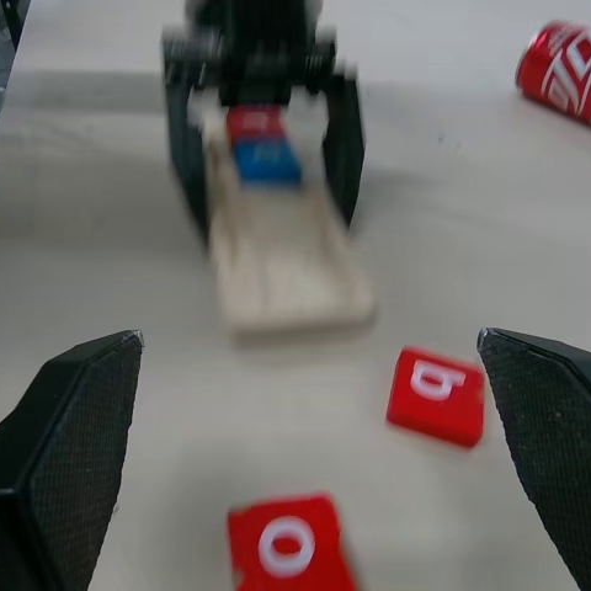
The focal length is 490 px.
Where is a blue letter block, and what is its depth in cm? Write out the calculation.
Pixel: (267, 161)
Endpoints: (237, 161), (297, 161)
Size in the image = 297 - 237 = 60 px
Physical size ≈ 3.0 cm
Distance from the camera = focal length × physical size / size in the image = 490 × 3.0 / 60 = 24.5 cm
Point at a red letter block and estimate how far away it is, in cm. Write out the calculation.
Pixel: (255, 123)
Endpoints: (228, 125), (281, 121)
Size in the image = √((281 - 228)² + (125 - 121)²) = 53 px
Physical size ≈ 2.9 cm
Distance from the camera = focal length × physical size / size in the image = 490 × 2.9 / 53 = 26.8 cm
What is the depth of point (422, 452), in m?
0.156
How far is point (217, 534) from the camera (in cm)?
13.0
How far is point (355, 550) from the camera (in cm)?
13.2
